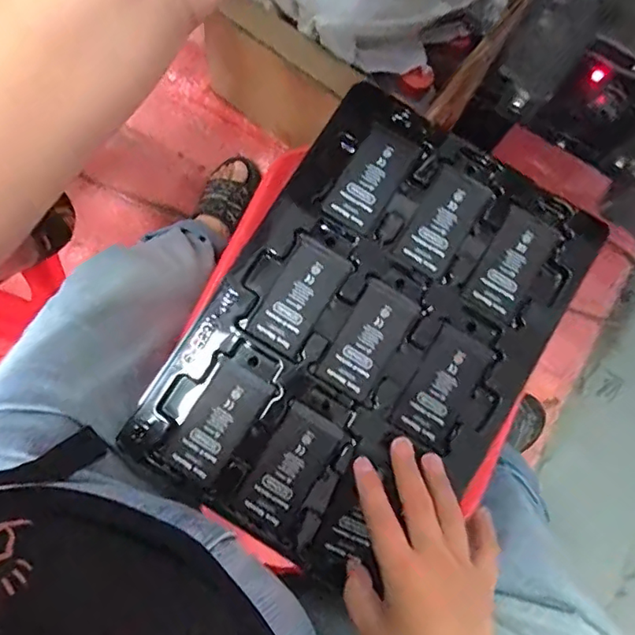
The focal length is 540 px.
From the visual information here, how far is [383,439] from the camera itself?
1.271 ft

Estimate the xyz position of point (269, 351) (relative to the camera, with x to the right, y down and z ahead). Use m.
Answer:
(-0.035, 0.025, 0.395)

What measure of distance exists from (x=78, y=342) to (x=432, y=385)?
0.974 feet

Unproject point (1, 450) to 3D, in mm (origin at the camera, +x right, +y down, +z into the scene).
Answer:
(-220, 93, 381)

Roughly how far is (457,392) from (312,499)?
12.9 centimetres

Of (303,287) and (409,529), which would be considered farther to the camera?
(303,287)

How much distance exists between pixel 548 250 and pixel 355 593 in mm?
280

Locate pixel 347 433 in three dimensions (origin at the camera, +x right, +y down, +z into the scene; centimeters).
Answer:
(2.2, 8.3, 38.9)

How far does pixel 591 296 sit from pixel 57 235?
899 mm

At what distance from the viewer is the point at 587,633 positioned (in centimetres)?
45.4

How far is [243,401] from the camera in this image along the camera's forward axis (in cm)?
39.0

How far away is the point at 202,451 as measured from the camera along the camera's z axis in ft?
1.259

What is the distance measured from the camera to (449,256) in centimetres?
41.1

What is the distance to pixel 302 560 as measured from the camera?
1.216 ft

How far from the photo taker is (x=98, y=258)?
0.564 meters

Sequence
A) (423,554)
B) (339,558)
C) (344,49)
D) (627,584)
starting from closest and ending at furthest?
(423,554)
(339,558)
(344,49)
(627,584)

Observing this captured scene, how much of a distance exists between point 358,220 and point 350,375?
0.384 feet

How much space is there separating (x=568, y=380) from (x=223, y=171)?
0.707 meters

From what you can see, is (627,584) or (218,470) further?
(627,584)

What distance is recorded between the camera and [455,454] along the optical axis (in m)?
0.389

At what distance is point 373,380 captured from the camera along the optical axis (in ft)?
1.302

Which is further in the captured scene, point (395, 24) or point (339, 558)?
point (395, 24)

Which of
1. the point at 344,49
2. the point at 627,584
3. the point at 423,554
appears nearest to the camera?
the point at 423,554
